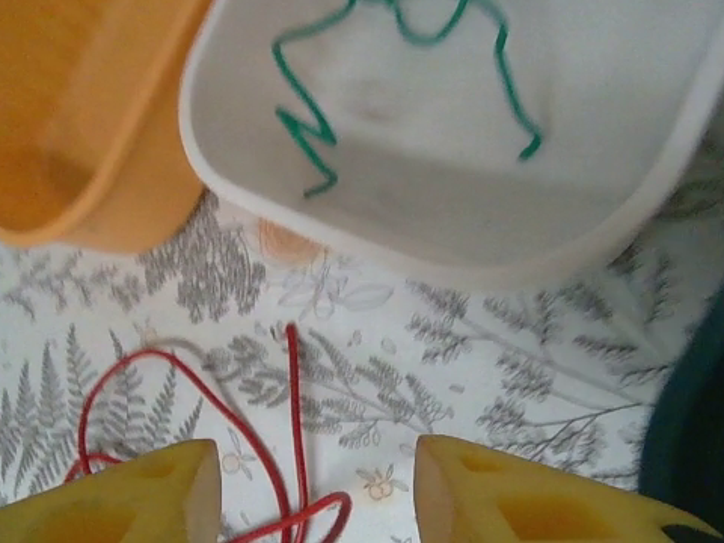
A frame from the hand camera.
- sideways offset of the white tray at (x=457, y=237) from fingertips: Right 5 cm
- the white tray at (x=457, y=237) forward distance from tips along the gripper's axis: 12 cm
